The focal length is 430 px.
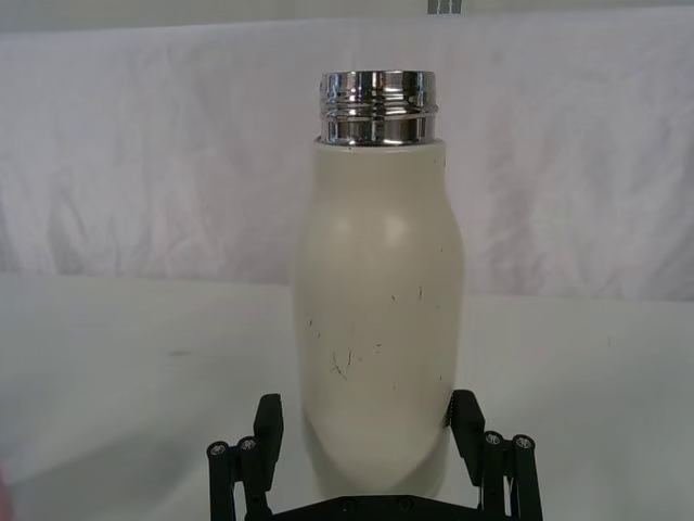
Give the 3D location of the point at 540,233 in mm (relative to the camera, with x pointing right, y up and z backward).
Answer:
(230, 41, -519)

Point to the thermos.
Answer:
(376, 315)

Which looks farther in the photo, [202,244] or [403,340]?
[202,244]

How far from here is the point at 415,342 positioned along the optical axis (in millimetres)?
145

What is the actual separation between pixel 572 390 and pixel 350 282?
282 mm

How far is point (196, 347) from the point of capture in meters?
0.40

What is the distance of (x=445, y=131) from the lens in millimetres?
492

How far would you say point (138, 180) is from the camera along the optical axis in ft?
1.84

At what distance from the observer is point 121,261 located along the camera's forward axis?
60.5 cm

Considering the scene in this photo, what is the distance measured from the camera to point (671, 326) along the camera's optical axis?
1.385ft

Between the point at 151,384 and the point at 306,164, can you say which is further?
the point at 306,164

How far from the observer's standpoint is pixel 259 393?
0.34 meters

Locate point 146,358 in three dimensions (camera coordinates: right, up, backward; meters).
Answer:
(-0.185, -0.083, -0.385)

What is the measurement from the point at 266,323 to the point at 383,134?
13.61 inches

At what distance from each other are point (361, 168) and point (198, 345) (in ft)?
1.08

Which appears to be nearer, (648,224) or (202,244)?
(648,224)

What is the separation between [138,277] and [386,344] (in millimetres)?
571

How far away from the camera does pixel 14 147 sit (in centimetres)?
56.7
